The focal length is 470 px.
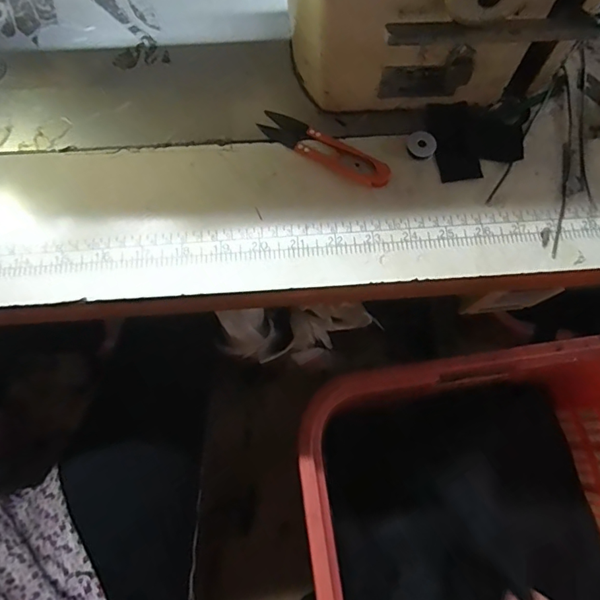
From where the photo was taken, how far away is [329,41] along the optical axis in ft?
0.881

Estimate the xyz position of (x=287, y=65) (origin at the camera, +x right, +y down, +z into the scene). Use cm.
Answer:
(-0.9, -17.5, 33.5)

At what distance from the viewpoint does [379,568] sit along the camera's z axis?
640 millimetres

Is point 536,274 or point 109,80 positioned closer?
point 536,274

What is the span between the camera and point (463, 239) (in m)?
0.309

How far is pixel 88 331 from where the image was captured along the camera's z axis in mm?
529

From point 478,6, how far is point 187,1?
0.793ft

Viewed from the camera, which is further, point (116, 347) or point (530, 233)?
point (116, 347)

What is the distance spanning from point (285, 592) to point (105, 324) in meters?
0.660

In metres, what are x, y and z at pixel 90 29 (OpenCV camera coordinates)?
(-0.160, -0.208, 0.351)

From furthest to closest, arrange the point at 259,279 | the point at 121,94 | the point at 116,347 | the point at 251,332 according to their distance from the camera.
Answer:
the point at 116,347 → the point at 251,332 → the point at 121,94 → the point at 259,279

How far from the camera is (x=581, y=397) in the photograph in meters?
0.665

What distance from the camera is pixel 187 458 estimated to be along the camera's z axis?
49.2 centimetres

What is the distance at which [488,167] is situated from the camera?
1.046 ft

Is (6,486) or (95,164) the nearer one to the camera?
(95,164)

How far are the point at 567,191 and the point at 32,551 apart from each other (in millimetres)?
501

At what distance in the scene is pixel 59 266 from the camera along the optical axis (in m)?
0.308

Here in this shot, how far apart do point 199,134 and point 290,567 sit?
0.854 meters

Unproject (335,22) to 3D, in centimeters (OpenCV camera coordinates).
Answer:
(2.0, -15.9, 25.5)

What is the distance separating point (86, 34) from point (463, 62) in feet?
0.917

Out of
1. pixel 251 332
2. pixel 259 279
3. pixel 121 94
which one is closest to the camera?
pixel 259 279

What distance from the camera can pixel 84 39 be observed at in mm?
350

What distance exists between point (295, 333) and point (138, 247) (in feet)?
0.743
